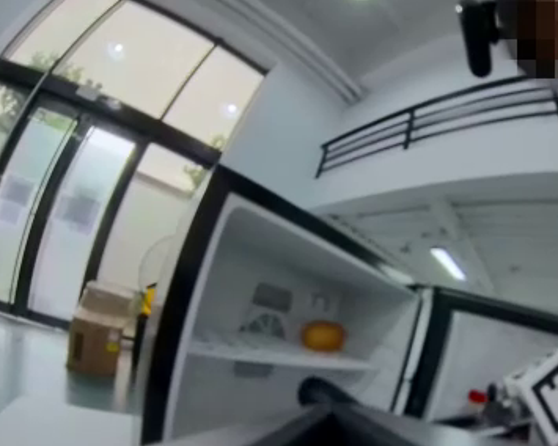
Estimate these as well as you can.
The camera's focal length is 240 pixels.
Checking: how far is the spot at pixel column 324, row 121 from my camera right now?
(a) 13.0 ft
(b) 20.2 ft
(a)

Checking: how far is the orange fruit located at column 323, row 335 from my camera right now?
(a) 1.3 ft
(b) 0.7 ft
(a)

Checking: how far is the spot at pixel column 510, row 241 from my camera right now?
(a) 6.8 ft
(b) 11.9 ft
(a)

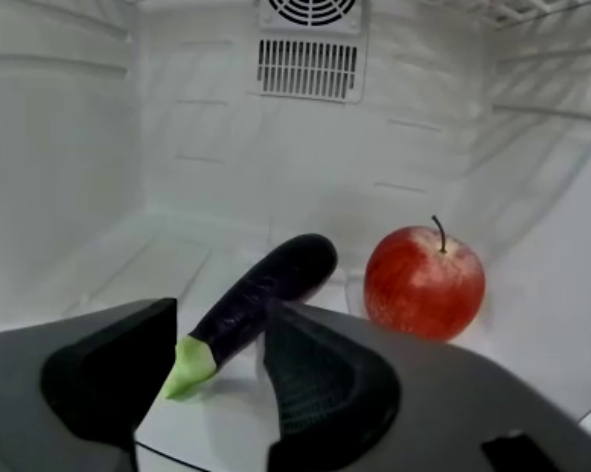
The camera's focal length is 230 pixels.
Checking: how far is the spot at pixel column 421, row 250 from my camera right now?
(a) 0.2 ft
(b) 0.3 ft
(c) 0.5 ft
(c)

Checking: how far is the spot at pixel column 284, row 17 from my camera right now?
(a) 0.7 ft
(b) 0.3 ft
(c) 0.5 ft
(c)

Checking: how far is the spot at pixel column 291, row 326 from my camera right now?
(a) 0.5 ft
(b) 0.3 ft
(b)

